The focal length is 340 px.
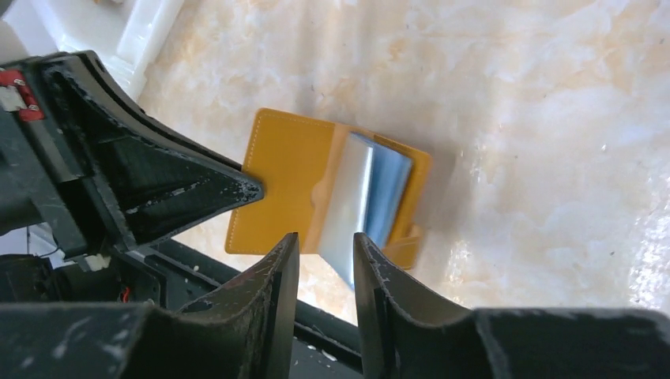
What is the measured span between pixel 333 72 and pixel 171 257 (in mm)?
288

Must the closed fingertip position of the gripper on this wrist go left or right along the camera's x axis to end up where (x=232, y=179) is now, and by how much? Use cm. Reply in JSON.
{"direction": "left", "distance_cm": 5.8}

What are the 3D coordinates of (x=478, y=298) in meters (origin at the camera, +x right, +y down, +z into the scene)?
(0.092, 0.068, 0.218)

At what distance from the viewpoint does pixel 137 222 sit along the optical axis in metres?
0.187

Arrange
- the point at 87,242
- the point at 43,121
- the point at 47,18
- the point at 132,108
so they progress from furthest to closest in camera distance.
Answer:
the point at 47,18
the point at 132,108
the point at 87,242
the point at 43,121

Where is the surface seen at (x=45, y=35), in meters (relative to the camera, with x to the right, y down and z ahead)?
(-0.350, -0.189, 0.408)

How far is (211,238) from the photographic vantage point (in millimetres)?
349

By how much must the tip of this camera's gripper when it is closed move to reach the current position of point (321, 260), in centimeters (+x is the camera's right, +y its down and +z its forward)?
(-0.7, 3.5, 13.0)

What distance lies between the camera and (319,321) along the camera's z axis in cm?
29.2

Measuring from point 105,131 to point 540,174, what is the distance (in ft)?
0.761

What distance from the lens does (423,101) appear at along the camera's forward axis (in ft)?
0.739

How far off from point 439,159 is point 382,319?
0.177 meters

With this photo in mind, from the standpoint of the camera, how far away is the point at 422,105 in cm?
22.6

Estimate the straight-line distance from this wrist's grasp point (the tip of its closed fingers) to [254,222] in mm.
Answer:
95

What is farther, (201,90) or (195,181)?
(201,90)

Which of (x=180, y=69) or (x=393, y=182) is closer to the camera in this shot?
(x=393, y=182)

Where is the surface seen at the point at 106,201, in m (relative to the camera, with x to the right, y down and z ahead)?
(-0.115, 0.005, 0.170)

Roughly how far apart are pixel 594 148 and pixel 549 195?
32mm

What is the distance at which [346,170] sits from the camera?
0.227 m

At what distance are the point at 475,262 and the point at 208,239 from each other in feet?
0.849

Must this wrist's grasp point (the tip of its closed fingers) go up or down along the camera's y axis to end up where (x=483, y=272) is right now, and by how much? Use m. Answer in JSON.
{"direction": "down", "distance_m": 0.031}

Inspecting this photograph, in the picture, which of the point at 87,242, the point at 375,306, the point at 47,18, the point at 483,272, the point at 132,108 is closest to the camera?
the point at 375,306

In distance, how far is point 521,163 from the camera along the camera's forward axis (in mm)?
198

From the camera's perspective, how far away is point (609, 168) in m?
0.178

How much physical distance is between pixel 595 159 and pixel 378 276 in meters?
0.160

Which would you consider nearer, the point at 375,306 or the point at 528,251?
the point at 375,306

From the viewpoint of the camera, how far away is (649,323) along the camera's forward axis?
3.3 cm
